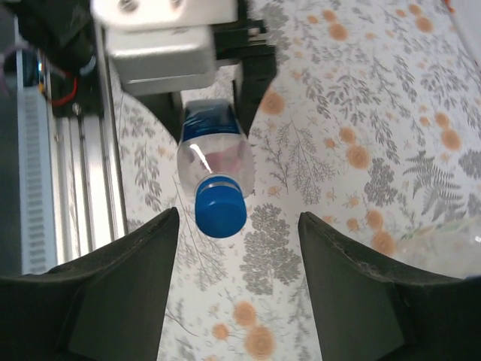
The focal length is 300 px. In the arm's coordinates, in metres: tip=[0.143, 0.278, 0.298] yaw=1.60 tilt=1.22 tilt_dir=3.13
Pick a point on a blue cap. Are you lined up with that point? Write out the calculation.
Blue cap: at (220, 209)
Spot straight below the gripper: (233, 226)
Gap right in the image ≈ -0.009 m
Gap up in the image ≈ 0.008 m
Image right, in the arm's axes = (cos(yaw), sin(yaw)) = (cos(1.60), sin(1.60)) = (-0.029, 1.000)
Image up, in the arm's axes = (-sin(yaw), cos(yaw)) = (-1.000, -0.029)
Move = gap right × image right + gap up × image up = -0.009 × (-0.029, 1.000) + 0.008 × (-1.000, -0.029) = (-0.008, -0.009) m
Target = tip + move = (0.143, 0.278) + (-0.008, -0.009) = (0.135, 0.269) m
Length of the move = √((-0.008)² + (-0.009)²) = 0.012 m
Lined up (within 0.02 m)? 0.012 < 0.02, so yes
